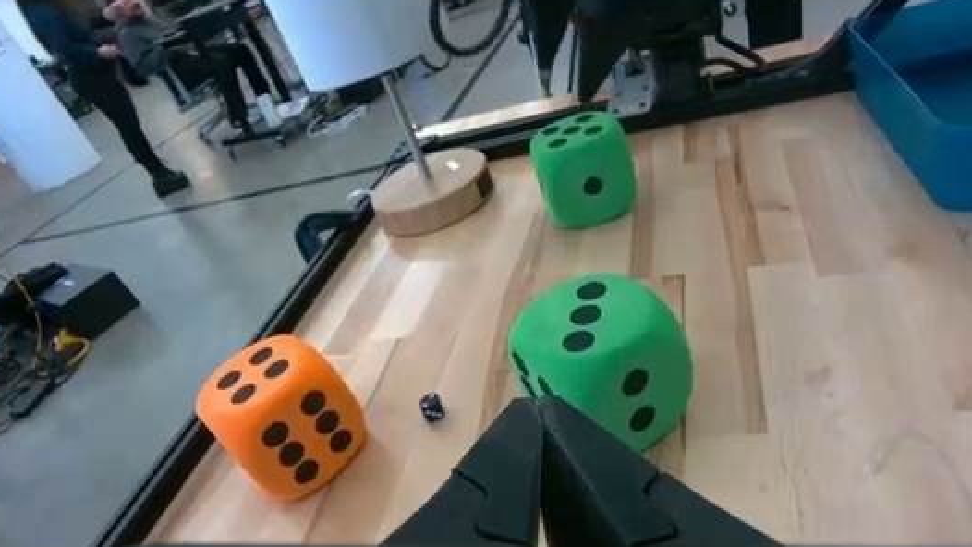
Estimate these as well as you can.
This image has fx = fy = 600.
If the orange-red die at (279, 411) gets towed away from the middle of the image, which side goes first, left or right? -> Left.
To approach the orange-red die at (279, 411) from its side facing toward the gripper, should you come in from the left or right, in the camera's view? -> Right.
